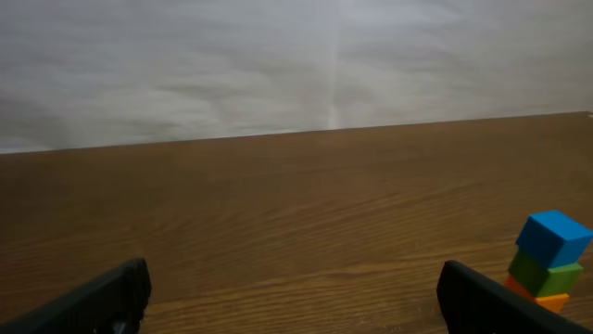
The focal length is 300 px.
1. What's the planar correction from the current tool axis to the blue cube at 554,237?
17.5 cm to the right, 6.0 cm down
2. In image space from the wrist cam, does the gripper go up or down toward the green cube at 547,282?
down
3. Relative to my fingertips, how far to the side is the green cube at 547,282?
17.9 cm to the right
